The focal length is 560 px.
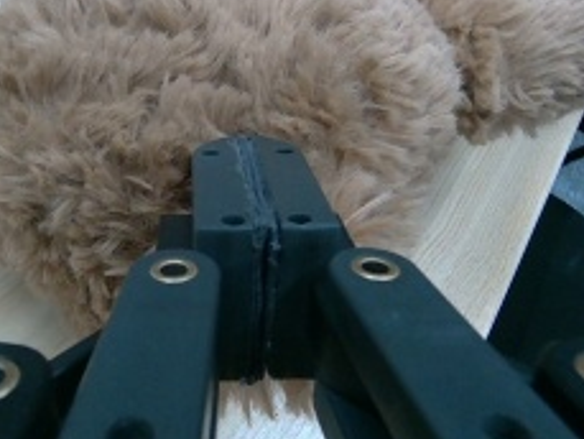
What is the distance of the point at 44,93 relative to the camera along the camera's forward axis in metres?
0.121

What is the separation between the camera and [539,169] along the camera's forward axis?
0.291 m

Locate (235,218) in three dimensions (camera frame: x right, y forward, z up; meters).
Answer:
(-0.009, 0.089, 0.000)

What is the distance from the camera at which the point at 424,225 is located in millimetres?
243

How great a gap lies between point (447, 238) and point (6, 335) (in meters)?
0.175

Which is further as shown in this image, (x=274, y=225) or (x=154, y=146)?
(x=154, y=146)

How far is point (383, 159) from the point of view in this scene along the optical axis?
0.137 meters

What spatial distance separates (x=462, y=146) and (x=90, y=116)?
208mm

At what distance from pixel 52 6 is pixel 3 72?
0.063 ft

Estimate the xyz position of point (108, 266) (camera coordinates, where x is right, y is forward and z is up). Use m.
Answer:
(-0.044, 0.128, -0.011)

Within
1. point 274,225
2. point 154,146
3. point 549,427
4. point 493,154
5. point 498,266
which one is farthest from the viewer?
point 493,154

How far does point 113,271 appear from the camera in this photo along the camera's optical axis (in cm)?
12.8

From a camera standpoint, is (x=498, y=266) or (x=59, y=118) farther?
(x=498, y=266)

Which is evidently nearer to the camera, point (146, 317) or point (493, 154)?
point (146, 317)

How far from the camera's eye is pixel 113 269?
128 mm

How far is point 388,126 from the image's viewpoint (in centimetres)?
13.7

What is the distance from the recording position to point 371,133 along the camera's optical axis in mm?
136

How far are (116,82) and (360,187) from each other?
0.200ft

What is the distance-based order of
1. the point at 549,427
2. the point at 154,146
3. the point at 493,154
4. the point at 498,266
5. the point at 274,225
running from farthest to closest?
the point at 493,154 > the point at 498,266 > the point at 154,146 > the point at 274,225 > the point at 549,427

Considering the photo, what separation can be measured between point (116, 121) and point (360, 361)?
3.06 inches

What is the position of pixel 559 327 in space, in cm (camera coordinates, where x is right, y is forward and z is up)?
(14.2, 32.4, -5.8)

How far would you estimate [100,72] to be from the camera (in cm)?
12.1

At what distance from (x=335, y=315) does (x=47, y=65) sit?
0.087m
